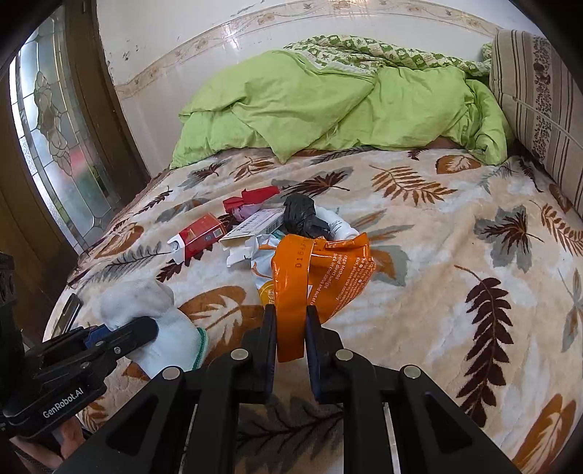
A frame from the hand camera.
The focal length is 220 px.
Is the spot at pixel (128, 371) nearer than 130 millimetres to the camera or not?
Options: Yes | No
No
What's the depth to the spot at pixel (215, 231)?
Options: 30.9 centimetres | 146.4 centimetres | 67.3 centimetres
30.9 centimetres
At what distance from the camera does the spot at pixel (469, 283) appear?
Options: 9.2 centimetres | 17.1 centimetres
17.1 centimetres
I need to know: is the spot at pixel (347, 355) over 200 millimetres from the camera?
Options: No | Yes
No
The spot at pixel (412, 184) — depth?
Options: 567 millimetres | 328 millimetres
328 millimetres
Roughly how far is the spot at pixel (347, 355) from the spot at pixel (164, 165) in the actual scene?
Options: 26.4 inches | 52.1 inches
52.1 inches
